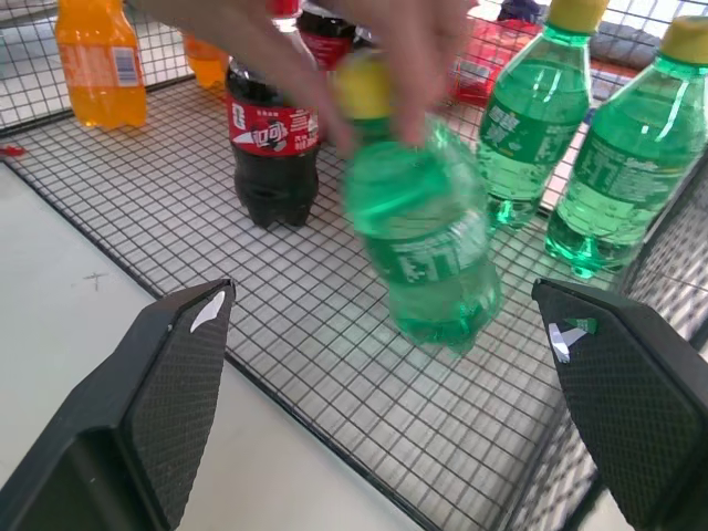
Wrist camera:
cola bottle position in the image: (271, 138)
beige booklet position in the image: no beige booklet in view
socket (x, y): not in the image
green soda bottle position in the image: (427, 239)
